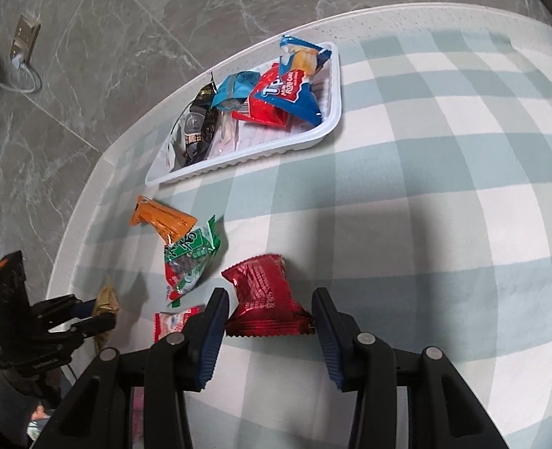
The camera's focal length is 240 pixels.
Input: How far away from the viewer does the red foil packet seen at (264, 297) sit?
Output: Around 11.7cm.
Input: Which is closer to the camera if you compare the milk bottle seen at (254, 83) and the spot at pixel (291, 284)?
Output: I can't answer that: there isn't a milk bottle in the photo.
Input: What distance is there between the spot at pixel (364, 71) and the spot at pixel (109, 122)?
Output: Somewhere around 55.8cm.
Input: what depth is the spot at pixel (238, 421) at
Output: Approximately 12.3cm.
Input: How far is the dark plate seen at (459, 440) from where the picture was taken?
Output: I can't tell, because I don't see any dark plate.
